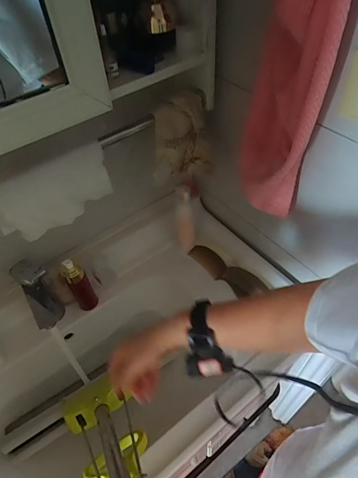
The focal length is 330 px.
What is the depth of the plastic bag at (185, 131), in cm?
62.6
